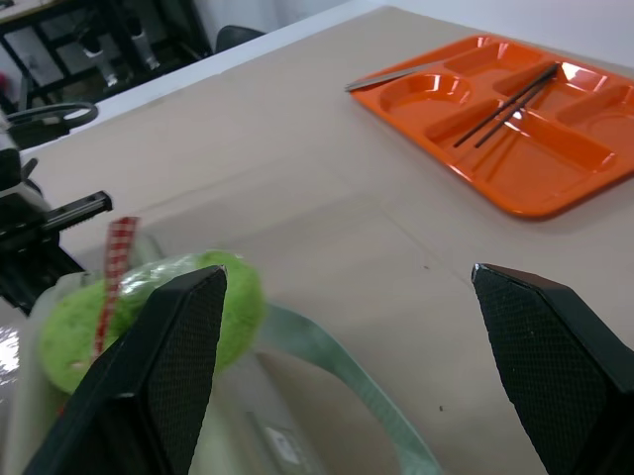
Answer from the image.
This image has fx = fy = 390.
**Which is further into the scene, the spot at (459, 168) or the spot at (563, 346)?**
the spot at (459, 168)

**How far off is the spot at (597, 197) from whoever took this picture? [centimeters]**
33.1 cm

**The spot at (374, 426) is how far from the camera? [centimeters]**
23.9 cm

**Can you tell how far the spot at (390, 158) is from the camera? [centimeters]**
43.6 cm

